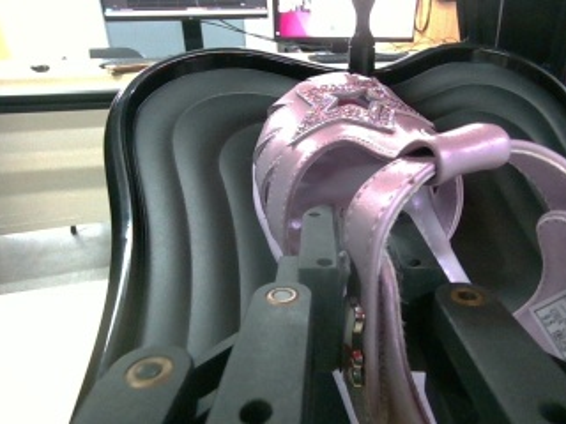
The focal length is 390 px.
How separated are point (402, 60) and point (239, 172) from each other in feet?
0.43

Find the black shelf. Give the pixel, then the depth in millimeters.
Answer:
(172,177), 194 millimeters

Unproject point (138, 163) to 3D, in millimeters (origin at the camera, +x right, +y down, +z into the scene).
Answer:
(-70, -24, 196)

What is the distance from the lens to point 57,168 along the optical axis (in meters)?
1.41

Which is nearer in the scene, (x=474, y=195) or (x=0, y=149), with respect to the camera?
(x=474, y=195)

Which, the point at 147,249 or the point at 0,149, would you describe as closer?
the point at 147,249

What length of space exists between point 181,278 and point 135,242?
2.5 centimetres

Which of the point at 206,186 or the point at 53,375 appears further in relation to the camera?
the point at 53,375

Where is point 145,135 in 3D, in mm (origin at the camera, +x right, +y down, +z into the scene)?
(-71, -40, 206)

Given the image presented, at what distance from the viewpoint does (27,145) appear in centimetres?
133.5

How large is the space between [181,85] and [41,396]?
0.24m

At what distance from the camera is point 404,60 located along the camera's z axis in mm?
241

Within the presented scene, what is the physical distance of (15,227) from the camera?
1510 mm

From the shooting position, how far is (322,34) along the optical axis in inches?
63.19

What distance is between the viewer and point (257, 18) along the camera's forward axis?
1546 mm

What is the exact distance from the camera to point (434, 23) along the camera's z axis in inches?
110.41

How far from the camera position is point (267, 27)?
5.168ft

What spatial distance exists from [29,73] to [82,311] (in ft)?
3.94
